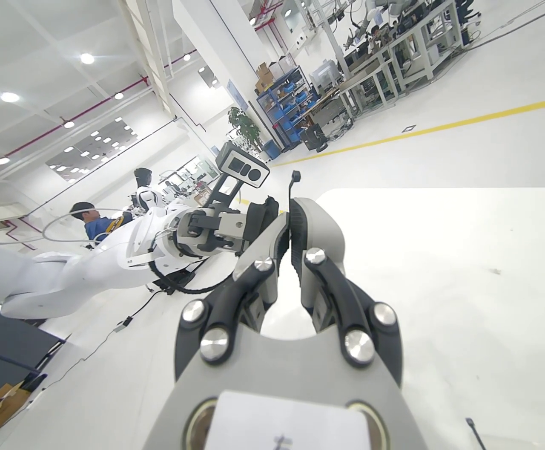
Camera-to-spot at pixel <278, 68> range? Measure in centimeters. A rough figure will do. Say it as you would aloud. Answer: Four hundred thirty-two centimetres
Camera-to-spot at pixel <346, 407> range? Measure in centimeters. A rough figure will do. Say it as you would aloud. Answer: Five centimetres
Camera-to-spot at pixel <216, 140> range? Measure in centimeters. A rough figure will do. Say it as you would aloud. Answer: Six hundred sixty-two centimetres
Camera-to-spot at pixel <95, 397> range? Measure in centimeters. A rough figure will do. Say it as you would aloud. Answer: One hundred seventy-five centimetres
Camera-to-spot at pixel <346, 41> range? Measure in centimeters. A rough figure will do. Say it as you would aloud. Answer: Three hundred forty-four centimetres
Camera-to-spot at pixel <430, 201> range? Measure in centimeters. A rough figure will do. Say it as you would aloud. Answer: Forty-one centimetres
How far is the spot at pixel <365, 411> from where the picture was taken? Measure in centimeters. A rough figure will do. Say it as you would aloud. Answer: Five centimetres
